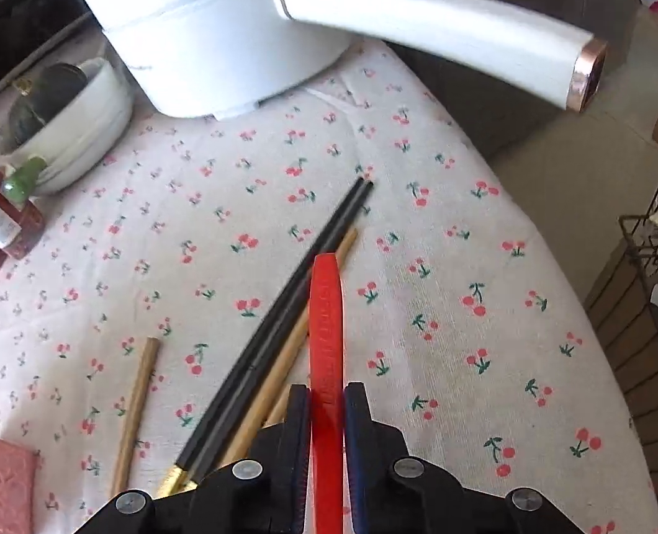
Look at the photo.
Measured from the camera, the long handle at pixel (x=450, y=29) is 6.1 inches away.
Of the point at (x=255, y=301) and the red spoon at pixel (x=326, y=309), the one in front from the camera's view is the red spoon at pixel (x=326, y=309).
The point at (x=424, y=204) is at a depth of 8.6 inches.
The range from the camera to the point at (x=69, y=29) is 14.0 inches.
